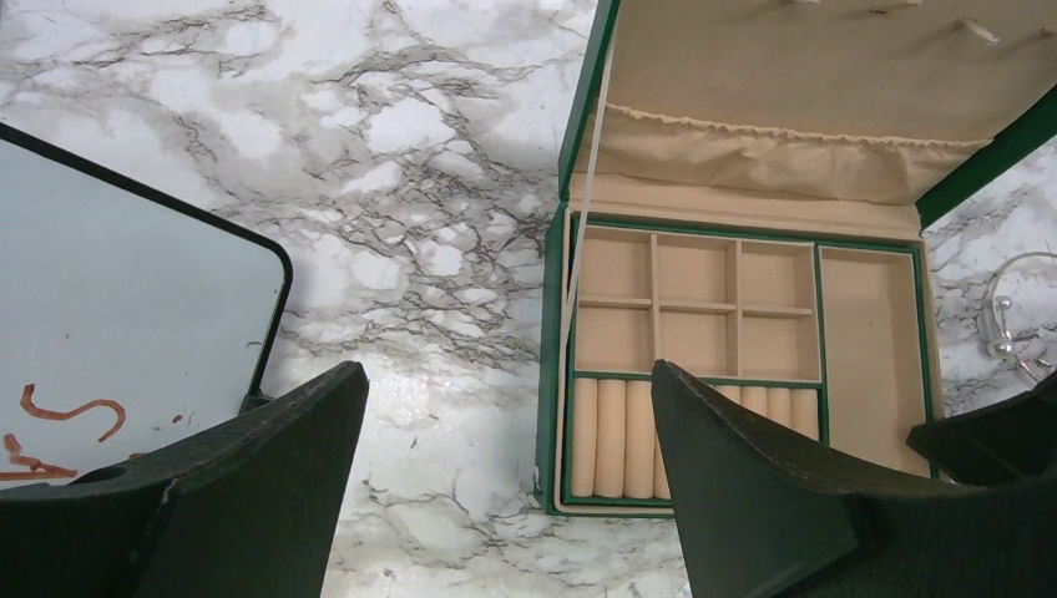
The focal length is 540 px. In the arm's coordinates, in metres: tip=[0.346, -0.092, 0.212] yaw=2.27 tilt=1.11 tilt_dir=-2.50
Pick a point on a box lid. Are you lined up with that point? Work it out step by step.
Box lid: pixel (875, 102)
Where the gripper would land if lowered straight down: (485, 408)
Gap right in the image: about 0.186 m
Gap up in the image: about 0.142 m
Image right, in the arm's axes = (cos(yaw), sin(yaw)) = (cos(2.27), sin(2.27)) = (-0.644, 0.765)
Image up, in the arm's axes = (-sin(yaw), cos(yaw)) = (-0.765, -0.644)
Move = gap right * image right + gap up * image up = 0.186 * (-0.644, 0.765) + 0.142 * (-0.765, -0.644) = (-0.228, 0.051) m
Goal = tip + move = (0.346, -0.092) + (-0.228, 0.051) = (0.118, -0.041) m
Length of the move = sqrt((-0.228)^2 + 0.051^2) = 0.234 m
Lined up (within 0.02 m)? 0.234 >= 0.02, so no
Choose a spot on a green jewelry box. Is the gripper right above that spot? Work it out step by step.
Green jewelry box: pixel (813, 121)
Where the gripper would land if lowered straight down: (485, 408)
Gap right in the image: about 0.162 m
Gap up in the image: about 0.140 m
Image right, in the arm's axes = (cos(yaw), sin(yaw)) = (cos(2.27), sin(2.27)) = (-0.644, 0.765)
Image up, in the arm's axes = (-sin(yaw), cos(yaw)) = (-0.765, -0.644)
Move = gap right * image right + gap up * image up = 0.162 * (-0.644, 0.765) + 0.140 * (-0.765, -0.644) = (-0.211, 0.034) m
Goal = tip + move = (0.346, -0.092) + (-0.211, 0.034) = (0.135, -0.058) m
Length of the move = sqrt((-0.211)^2 + 0.034^2) = 0.214 m
Lined up (within 0.02 m)? 0.214 >= 0.02, so no
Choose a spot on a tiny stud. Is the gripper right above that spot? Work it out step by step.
Tiny stud: pixel (981, 34)
Where the gripper would land if lowered straight down: (485, 408)
Gap right in the image: about 0.202 m
Gap up in the image: about 0.148 m
Image right, in the arm's axes = (cos(yaw), sin(yaw)) = (cos(2.27), sin(2.27)) = (-0.644, 0.765)
Image up, in the arm's axes = (-sin(yaw), cos(yaw)) = (-0.765, -0.644)
Move = gap right * image right + gap up * image up = 0.202 * (-0.644, 0.765) + 0.148 * (-0.765, -0.644) = (-0.243, 0.059) m
Goal = tip + move = (0.346, -0.092) + (-0.243, 0.059) = (0.103, -0.033) m
Length of the move = sqrt((-0.243)^2 + 0.059^2) = 0.250 m
Lined up (within 0.02 m)? 0.250 >= 0.02, so no
